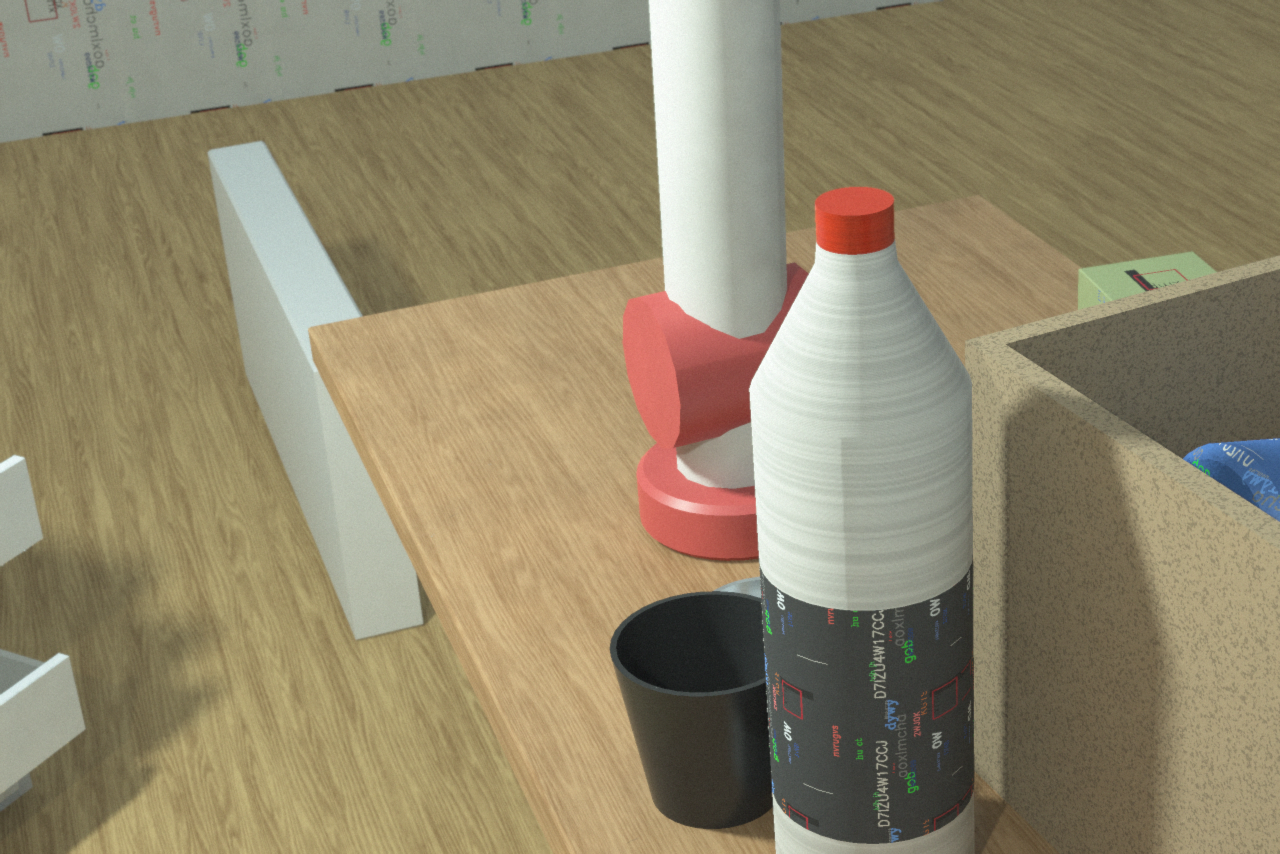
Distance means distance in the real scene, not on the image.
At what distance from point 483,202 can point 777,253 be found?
230.4 centimetres

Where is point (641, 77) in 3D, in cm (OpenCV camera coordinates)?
(0.3, -63.1, 393.0)

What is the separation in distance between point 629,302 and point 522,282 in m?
1.936

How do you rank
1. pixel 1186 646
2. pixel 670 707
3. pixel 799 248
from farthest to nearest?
pixel 799 248, pixel 670 707, pixel 1186 646

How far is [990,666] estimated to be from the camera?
38.50 inches

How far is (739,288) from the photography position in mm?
1152

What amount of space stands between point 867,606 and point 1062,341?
15.7cm

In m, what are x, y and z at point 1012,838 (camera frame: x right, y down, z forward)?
(0.166, 0.184, 0.973)

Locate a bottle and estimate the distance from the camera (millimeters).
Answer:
(866, 553), 850 millimeters

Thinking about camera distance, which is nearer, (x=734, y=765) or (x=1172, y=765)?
(x=1172, y=765)

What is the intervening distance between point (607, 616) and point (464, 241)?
7.108ft

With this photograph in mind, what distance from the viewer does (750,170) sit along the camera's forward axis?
1.122 m

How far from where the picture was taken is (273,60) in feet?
12.901

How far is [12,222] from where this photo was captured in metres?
3.501

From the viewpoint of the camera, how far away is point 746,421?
1189 millimetres

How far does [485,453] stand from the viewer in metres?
1.345

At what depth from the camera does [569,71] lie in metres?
3.993

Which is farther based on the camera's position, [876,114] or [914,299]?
[876,114]
